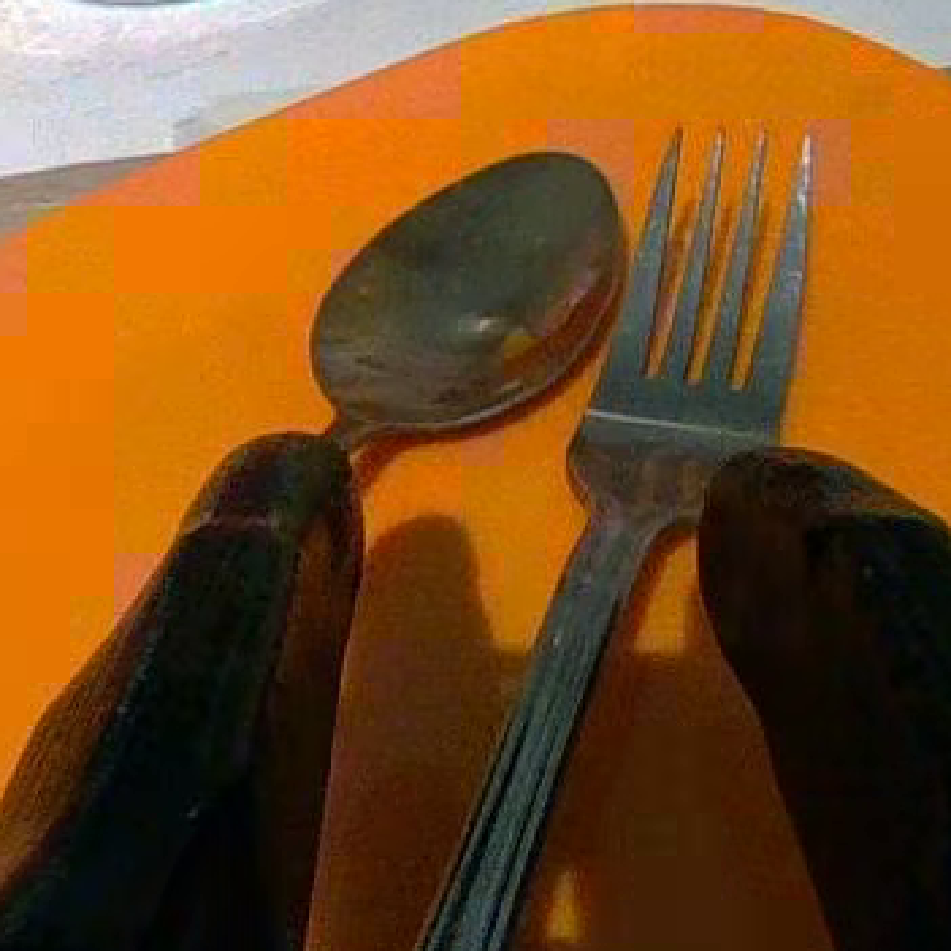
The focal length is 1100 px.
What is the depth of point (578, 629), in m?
0.110
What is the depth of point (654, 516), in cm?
12.0
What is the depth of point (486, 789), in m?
0.097
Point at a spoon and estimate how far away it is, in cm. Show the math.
Location: (467, 293)
Endpoints: (312, 376), (624, 231)
Size in pixels = √((624 − 312)² + (376 − 231)²) = 344 px
True size ≈ 4.6 cm
Distance from the camera = focal length × true size / size in pixels = 1100 × 4.6 / 344 = 14.7 cm
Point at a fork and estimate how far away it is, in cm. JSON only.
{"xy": [681, 369], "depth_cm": 13.6}
